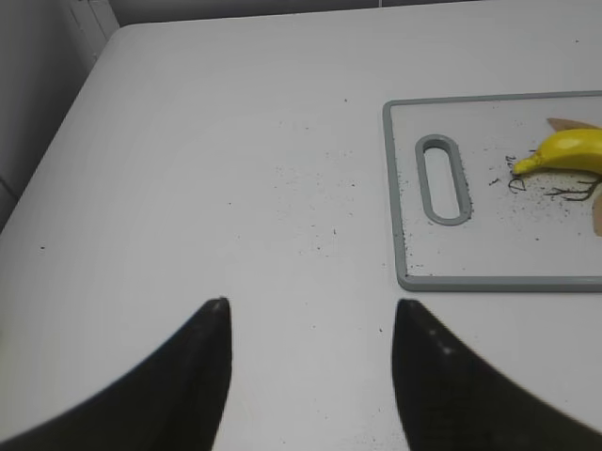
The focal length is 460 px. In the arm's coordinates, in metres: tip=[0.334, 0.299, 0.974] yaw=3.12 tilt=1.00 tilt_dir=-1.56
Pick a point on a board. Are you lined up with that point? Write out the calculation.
Board: pixel (489, 280)
Going straight down, the gripper lands: below the picture
Offset right in the picture ~ 0.130 m
Offset up in the picture ~ 0.130 m
Picture right, in the arm's axes = (cos(yaw), sin(yaw)) = (cos(3.12), sin(3.12)) = (-1.000, 0.022)
Picture up, in the arm's axes = (-sin(yaw), cos(yaw)) = (-0.022, -1.000)
Move = offset right * picture right + offset up * picture up = 0.130 * (-1.000, 0.022) + 0.130 * (-0.022, -1.000) = (-0.133, -0.127) m
New position = tip + move = (0.334, 0.299) + (-0.133, -0.127) = (0.201, 0.172) m
Length of the move = sqrt((-0.133)**2 + (-0.127)**2) = 0.184 m
Lined up (within 0.02 m)? 0.184 >= 0.02, so no
